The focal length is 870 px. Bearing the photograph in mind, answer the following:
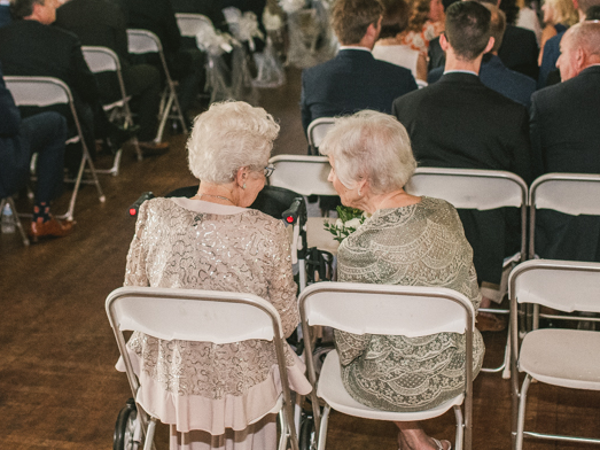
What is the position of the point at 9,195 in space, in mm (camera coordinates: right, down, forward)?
(-1656, -167, 4946)

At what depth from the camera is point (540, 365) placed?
2.76 meters

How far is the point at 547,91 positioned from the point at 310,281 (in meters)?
1.46

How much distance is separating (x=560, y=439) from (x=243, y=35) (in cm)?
624

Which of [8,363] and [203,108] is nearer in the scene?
[8,363]

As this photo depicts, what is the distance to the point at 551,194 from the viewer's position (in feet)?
11.5

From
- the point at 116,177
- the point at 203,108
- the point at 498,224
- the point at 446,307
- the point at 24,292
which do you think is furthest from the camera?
the point at 203,108

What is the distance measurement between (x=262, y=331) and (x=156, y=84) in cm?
483

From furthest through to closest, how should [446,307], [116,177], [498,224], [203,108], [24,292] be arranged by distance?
[203,108] → [116,177] → [24,292] → [498,224] → [446,307]

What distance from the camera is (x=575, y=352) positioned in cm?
284

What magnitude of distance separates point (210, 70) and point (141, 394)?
5.73 metres

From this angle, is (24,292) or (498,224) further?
(24,292)

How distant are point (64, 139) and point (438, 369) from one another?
360 centimetres

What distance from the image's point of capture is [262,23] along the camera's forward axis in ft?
29.7

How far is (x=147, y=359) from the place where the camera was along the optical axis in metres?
2.66

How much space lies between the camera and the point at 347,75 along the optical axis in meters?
4.60

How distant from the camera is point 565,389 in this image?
3.58 metres

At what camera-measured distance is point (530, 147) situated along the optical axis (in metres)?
3.80

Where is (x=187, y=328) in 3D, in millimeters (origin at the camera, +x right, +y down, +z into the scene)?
(-314, 290, 2418)

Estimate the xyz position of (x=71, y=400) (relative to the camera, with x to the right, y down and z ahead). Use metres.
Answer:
(-0.94, 0.72, 3.54)

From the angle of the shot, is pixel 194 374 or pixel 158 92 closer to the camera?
pixel 194 374

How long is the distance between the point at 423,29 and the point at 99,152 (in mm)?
2704

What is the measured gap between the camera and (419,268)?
2.52 m
